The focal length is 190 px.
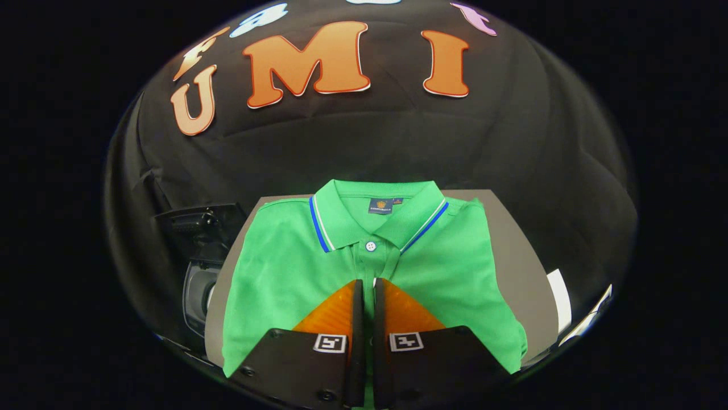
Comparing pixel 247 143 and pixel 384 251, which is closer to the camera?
pixel 384 251

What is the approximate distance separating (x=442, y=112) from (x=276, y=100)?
1.740 feet

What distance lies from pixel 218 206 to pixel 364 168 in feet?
1.618

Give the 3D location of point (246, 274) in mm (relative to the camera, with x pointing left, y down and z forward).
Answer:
(127, 73, 153)

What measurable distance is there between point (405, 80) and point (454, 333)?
2.056 ft

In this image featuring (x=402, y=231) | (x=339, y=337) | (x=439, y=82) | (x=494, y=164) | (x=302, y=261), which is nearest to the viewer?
(x=339, y=337)

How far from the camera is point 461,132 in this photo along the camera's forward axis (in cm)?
54.8

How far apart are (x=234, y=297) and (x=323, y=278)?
3.82 inches

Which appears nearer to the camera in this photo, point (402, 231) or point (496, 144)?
point (402, 231)

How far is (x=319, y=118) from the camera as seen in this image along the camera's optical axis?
0.496 metres

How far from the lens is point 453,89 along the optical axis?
0.421m

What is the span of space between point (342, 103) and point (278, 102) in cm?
20.6

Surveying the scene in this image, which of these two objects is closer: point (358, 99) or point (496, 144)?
point (358, 99)

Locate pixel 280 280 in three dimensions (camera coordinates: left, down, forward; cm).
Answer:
(8.5, 7.4, 15.2)

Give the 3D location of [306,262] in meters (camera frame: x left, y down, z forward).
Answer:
(0.063, 0.058, 0.176)

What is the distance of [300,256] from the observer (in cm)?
18.1

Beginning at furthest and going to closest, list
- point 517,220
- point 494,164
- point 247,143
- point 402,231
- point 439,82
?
point 517,220 > point 494,164 > point 247,143 > point 439,82 > point 402,231

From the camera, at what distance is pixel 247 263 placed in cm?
16.5

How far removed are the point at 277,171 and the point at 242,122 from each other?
0.263m

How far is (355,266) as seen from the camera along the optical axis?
0.172 m

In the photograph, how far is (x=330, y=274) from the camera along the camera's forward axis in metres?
0.166

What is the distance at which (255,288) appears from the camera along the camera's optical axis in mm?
141

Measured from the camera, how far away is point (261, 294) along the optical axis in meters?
0.136
